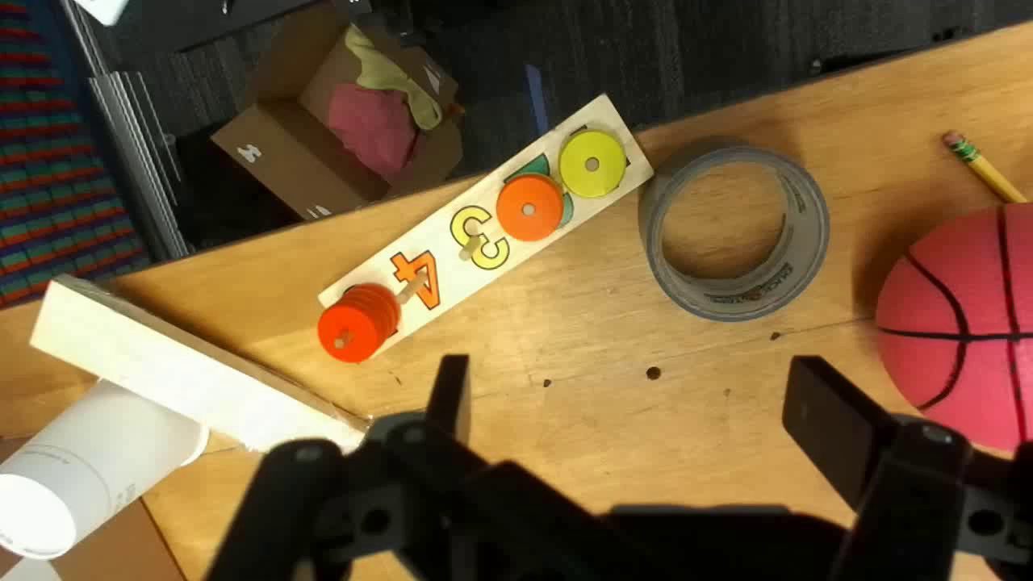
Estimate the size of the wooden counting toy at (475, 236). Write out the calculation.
True span: about 20.8 cm
Opposite edges: (320, 340), (630, 133)
Span in pixels = sqrt((630 - 320)^2 + (340 - 133)^2) = 373 px
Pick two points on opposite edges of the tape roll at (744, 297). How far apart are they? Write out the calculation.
True span: about 8.8 cm
Opposite edges: (647, 254), (824, 201)
Span in pixels = sqrt((824 - 647)^2 + (254 - 201)^2) = 185 px
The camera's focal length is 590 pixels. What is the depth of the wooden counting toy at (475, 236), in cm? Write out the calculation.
Depth = focal length * true span / span in pixels = 590 * 20.8 / 373 = 32.9 cm
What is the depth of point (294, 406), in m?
0.393
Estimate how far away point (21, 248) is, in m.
0.935
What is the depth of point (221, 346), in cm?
41.0
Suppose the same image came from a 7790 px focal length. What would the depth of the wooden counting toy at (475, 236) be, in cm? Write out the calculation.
Depth = focal length * true span / span in pixels = 7790 * 20.8 / 373 = 434.4 cm
